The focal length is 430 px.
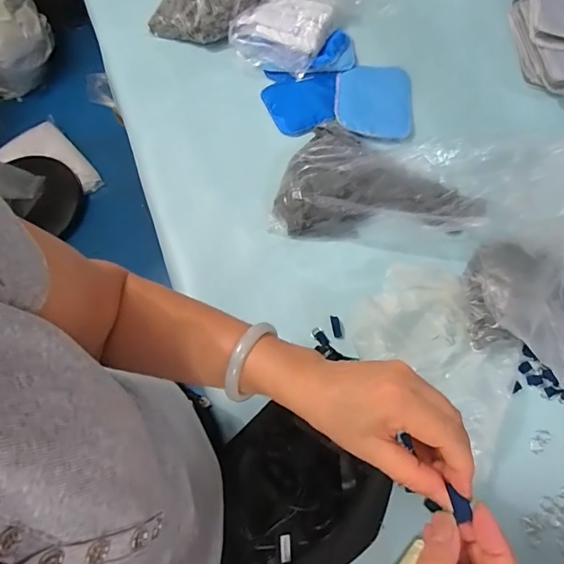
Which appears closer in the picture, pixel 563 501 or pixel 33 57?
pixel 563 501

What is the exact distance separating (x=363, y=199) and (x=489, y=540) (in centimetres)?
53.2

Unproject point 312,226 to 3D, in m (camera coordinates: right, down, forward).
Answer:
(0.055, -0.093, 0.700)

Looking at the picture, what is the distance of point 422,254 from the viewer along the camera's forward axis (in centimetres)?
69.3

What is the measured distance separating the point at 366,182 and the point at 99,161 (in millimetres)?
1334

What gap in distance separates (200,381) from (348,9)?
2.923ft

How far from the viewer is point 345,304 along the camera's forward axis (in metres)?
0.667

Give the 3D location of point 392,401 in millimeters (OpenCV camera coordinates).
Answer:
(72, 74, 274)

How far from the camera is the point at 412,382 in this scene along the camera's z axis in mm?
281

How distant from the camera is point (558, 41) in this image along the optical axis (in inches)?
28.33

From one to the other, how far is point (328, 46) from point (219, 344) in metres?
0.737

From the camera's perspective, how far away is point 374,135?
76.9cm

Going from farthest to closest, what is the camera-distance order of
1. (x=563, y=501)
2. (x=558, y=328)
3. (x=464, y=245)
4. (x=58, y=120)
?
(x=58, y=120) → (x=464, y=245) → (x=563, y=501) → (x=558, y=328)

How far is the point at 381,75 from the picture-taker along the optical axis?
0.822 metres

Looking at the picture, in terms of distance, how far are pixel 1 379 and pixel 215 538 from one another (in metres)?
0.306

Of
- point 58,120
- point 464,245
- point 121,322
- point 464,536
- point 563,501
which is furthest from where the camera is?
point 58,120

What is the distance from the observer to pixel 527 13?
0.757m

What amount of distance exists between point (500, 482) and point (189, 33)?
965mm

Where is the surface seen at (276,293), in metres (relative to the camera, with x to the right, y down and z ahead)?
(-0.003, 0.015, 0.724)

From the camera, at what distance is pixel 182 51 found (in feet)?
3.053

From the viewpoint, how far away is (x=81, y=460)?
247mm

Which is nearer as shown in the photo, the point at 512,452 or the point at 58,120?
the point at 512,452
